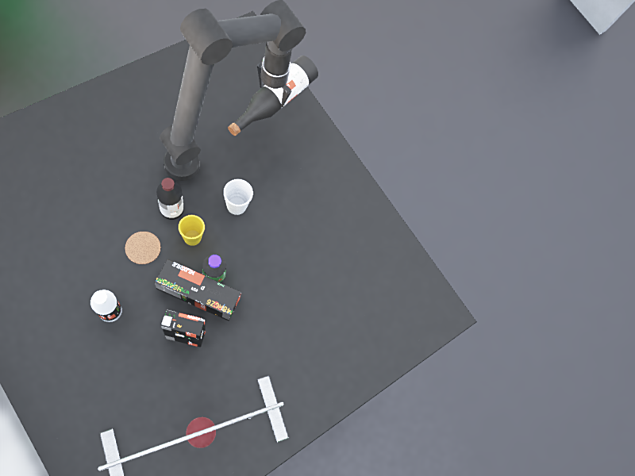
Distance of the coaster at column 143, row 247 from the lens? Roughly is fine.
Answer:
154cm
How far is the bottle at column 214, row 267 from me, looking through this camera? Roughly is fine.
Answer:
144cm
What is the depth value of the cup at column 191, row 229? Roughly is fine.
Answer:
157cm
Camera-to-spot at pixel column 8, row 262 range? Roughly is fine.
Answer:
147cm
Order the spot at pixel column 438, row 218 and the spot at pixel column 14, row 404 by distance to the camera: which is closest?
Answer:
the spot at pixel column 14, row 404
